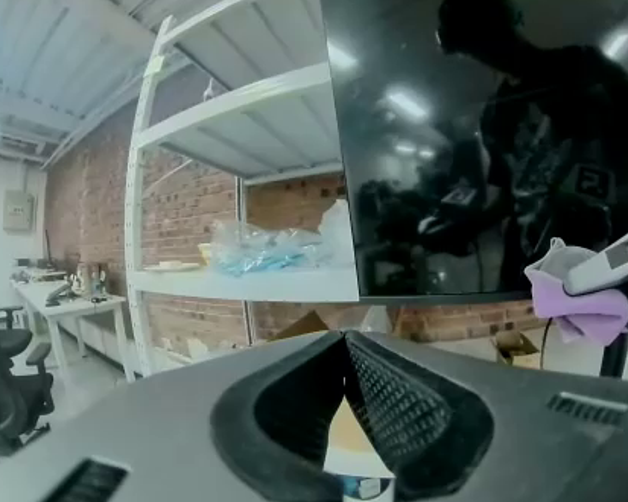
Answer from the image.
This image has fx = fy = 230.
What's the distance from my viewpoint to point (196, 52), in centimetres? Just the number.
68.8

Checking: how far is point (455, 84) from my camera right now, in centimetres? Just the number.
21.3

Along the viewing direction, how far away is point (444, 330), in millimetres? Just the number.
950

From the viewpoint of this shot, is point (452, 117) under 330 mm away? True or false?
true

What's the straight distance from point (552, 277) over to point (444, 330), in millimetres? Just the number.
925

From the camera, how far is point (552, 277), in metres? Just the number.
0.168

